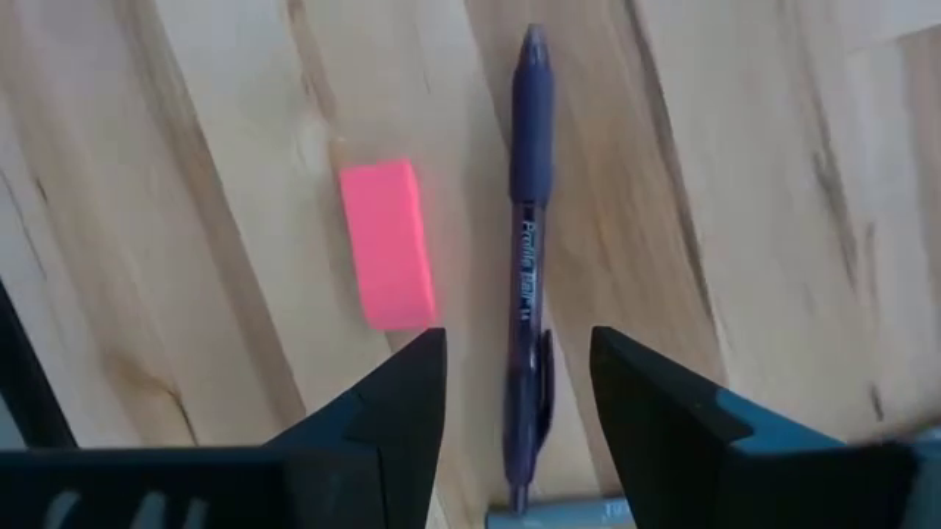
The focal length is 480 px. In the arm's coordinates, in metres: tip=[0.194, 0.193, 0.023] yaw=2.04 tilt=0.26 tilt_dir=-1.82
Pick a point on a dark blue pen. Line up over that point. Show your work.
Dark blue pen: at (525, 265)
Where the gripper would land: (537, 312)
Error right in the picture ≈ -0.003 m
Error up in the picture ≈ 0.014 m
Picture right, in the arm's axes = (cos(yaw), sin(yaw)) = (cos(2.04), sin(2.04)) = (-0.452, 0.892)
Picture up, in the arm's axes = (-sin(yaw), cos(yaw)) = (-0.892, -0.452)
Move = error right × picture right + error up × picture up = -0.003 × (-0.452, 0.892) + 0.014 × (-0.892, -0.452) = (-0.011, -0.009) m
Target = tip + move = (0.194, 0.193) + (-0.011, -0.009) = (0.183, 0.184) m
Distance to move = √((-0.011)² + (-0.009)²) = 0.014 m
Lined up before moving (within 0.02 m)? 0.014 < 0.02, so yes
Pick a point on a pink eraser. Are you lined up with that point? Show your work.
Pink eraser: at (388, 241)
Where the gripper would land: (537, 312)
Error right in the picture ≈ -0.043 m
Error up in the picture ≈ 0.019 m
Picture right, in the arm's axes = (cos(yaw), sin(yaw)) = (cos(2.04), sin(2.04)) = (-0.452, 0.892)
Picture up, in the arm's axes = (-sin(yaw), cos(yaw)) = (-0.892, -0.452)
Move = error right × picture right + error up × picture up = -0.043 × (-0.452, 0.892) + 0.019 × (-0.892, -0.452) = (0.002, -0.047) m
Target = tip + move = (0.194, 0.193) + (0.002, -0.047) = (0.196, 0.146) m
Distance to move = √(0.002² + (-0.047)²) = 0.047 m
Lined up (within 0.02 m)? 0.047 ≥ 0.02, so no
